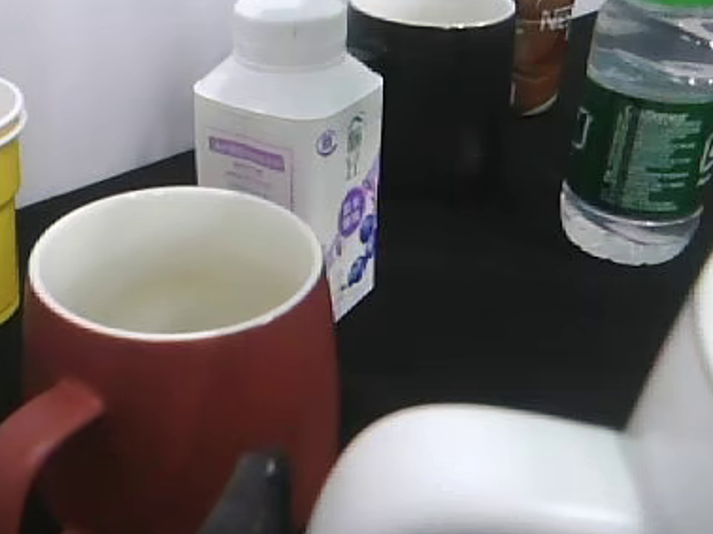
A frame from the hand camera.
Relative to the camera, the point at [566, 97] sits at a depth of 0.567 m.
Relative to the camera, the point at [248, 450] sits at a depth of 0.224 m.
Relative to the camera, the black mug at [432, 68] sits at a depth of 0.422 m.
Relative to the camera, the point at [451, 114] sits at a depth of 0.432 m.
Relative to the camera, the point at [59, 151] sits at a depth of 0.429 m.
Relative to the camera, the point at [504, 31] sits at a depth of 0.434 m.
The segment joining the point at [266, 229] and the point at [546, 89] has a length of 0.326 m.
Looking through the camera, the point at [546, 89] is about 0.543 m away.
